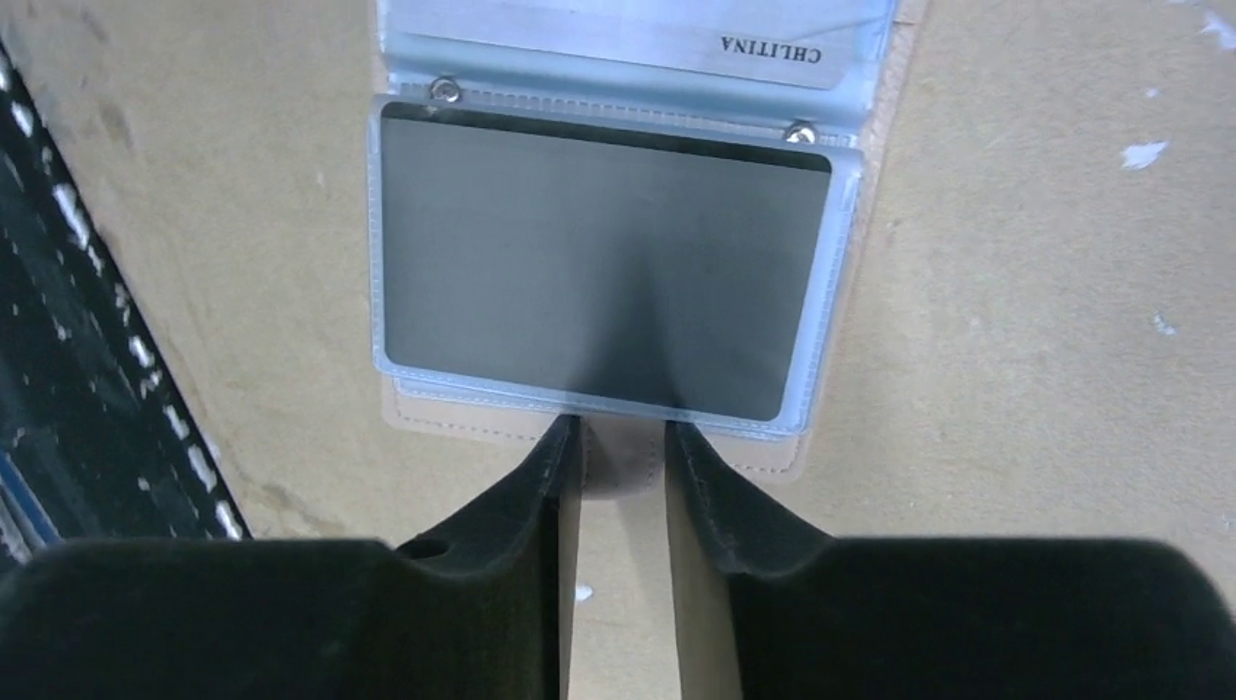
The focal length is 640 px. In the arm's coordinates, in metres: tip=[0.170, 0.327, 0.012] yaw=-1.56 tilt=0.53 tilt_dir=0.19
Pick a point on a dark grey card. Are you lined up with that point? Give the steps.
Dark grey card: pixel (598, 251)
Spot straight below the gripper: (624, 419)
Gap right in the image ≈ -0.004 m
Gap up in the image ≈ 0.043 m
Image right, in the arm's axes = (cos(yaw), sin(yaw)) = (cos(-1.56), sin(-1.56)) = (0.011, -1.000)
Image up, in the arm's axes = (-sin(yaw), cos(yaw)) = (1.000, 0.011)
Move = gap right × image right + gap up × image up = -0.004 × (0.011, -1.000) + 0.043 × (1.000, 0.011) = (0.043, 0.004) m
Goal = tip + move = (0.170, 0.327) + (0.043, 0.004) = (0.213, 0.331) m
Distance to move = √(0.043² + 0.004²) = 0.043 m
Lined up (within 0.02 m)? 0.043 ≥ 0.02, so no
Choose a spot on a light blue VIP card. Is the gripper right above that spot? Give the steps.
Light blue VIP card: pixel (615, 161)
Spot straight below the gripper: (624, 419)
Gap right in the image ≈ 0.000 m
Gap up in the image ≈ 0.061 m
Image right, in the arm's axes = (cos(yaw), sin(yaw)) = (cos(-1.56), sin(-1.56)) = (0.011, -1.000)
Image up, in the arm's axes = (-sin(yaw), cos(yaw)) = (1.000, 0.011)
Move = gap right × image right + gap up × image up = 0.000 × (0.011, -1.000) + 0.061 × (1.000, 0.011) = (0.061, 0.001) m
Goal = tip + move = (0.170, 0.327) + (0.061, 0.001) = (0.231, 0.328) m
Distance to move = √(0.061² + 0.001²) = 0.061 m
Lined up (within 0.02 m)? 0.061 ≥ 0.02, so no
